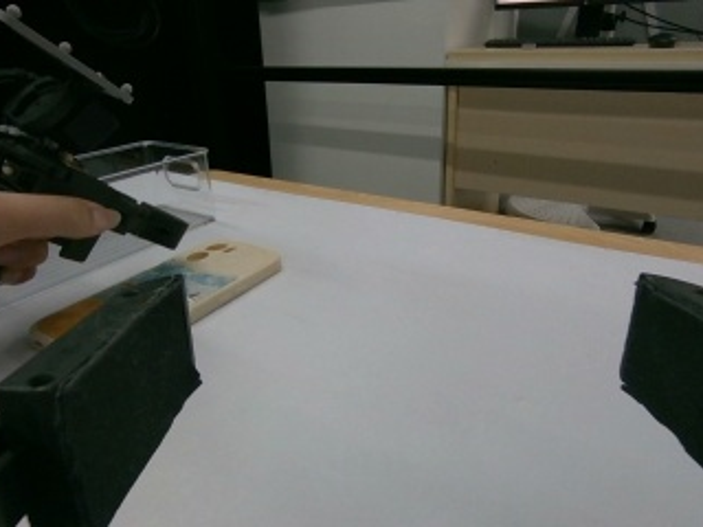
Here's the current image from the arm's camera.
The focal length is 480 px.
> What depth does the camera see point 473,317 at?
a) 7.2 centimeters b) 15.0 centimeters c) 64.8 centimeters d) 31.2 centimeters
d
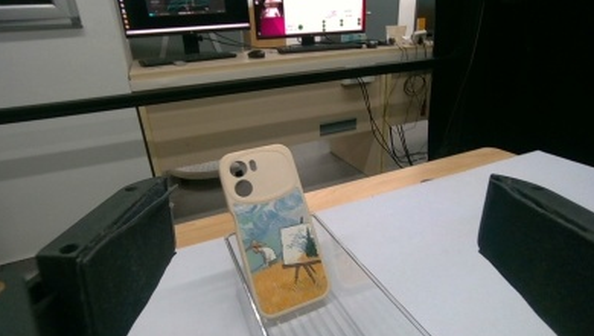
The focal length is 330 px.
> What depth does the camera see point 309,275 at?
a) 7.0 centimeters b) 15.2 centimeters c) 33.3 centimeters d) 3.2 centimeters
c
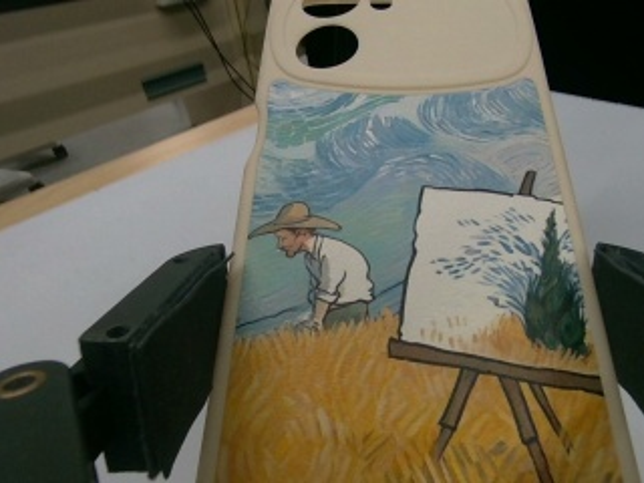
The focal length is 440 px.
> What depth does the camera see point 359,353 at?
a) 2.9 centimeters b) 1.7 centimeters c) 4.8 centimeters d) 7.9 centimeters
d
